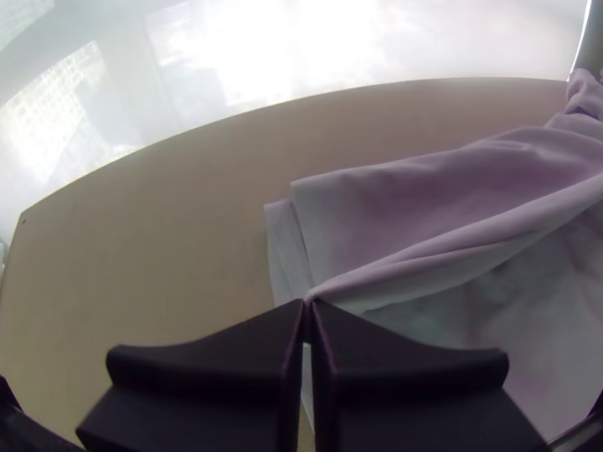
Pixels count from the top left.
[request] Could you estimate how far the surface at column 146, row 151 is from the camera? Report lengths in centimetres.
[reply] Roughly 28.3 centimetres from the viewpoint.
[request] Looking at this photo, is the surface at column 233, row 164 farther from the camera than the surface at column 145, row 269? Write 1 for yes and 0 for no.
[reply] 1
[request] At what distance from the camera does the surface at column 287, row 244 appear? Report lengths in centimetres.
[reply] 19.4 centimetres.
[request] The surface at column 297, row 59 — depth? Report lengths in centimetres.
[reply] It's 45.6 centimetres away.
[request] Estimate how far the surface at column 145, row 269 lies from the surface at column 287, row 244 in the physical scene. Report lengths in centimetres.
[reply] 11.1 centimetres or so.
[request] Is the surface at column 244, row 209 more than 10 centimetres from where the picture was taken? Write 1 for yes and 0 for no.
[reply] 1
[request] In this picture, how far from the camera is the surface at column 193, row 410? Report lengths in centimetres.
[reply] The camera is 3.6 centimetres from the surface at column 193, row 410.
